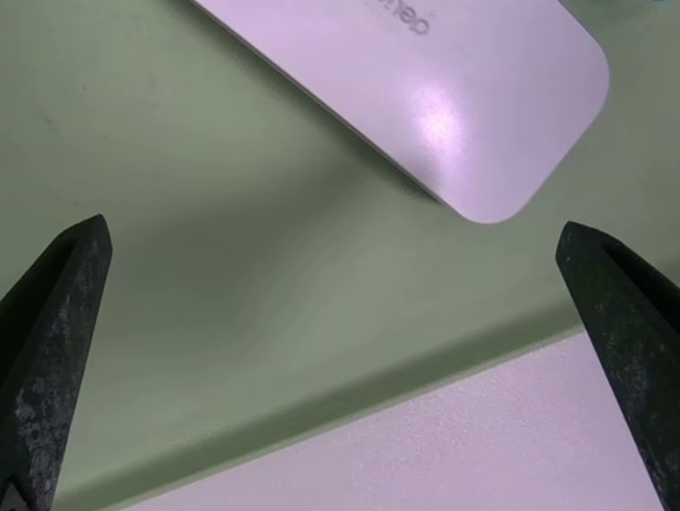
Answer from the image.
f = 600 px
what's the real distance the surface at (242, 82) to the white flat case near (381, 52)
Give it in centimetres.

4.9 cm.

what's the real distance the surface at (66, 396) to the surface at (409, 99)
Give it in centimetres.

11.5 cm.

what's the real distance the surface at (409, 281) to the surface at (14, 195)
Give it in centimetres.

13.1 cm.

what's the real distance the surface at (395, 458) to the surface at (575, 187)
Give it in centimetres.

11.1 cm.

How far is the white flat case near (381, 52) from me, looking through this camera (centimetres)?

16.0 cm.

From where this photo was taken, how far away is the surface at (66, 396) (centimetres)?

9.2 cm.

